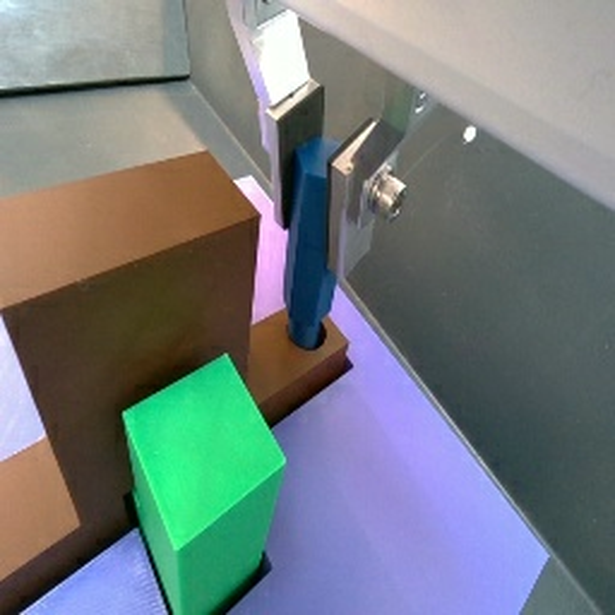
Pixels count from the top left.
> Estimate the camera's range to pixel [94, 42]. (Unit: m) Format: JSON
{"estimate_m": 0.39}
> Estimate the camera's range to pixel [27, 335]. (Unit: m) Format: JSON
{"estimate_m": 0.07}
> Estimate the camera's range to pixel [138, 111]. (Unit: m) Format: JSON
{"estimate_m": 0.38}
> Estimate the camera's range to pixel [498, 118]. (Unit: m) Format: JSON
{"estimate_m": 0.06}
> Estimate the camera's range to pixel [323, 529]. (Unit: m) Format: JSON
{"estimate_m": 0.14}
